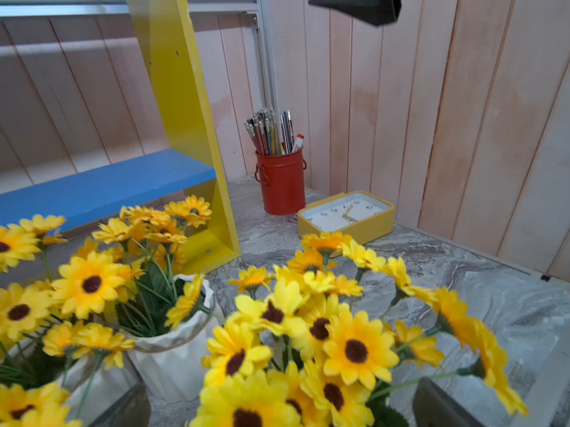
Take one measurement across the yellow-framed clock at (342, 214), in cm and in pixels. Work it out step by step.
True span: about 15.1 cm
Edges: (301, 210), (393, 221)
Span in pixels = sqrt((393 - 301)^2 + (221 - 210)^2) = 93 px
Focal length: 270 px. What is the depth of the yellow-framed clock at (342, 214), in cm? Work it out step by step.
Depth = focal length * true span / span in pixels = 270 * 15.1 / 93 = 43.8 cm
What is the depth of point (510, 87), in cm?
36.0
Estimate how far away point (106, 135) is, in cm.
56.7
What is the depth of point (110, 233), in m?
0.21
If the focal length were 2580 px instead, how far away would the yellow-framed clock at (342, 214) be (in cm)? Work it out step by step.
Depth = focal length * true span / span in pixels = 2580 * 15.1 / 93 = 418.9 cm
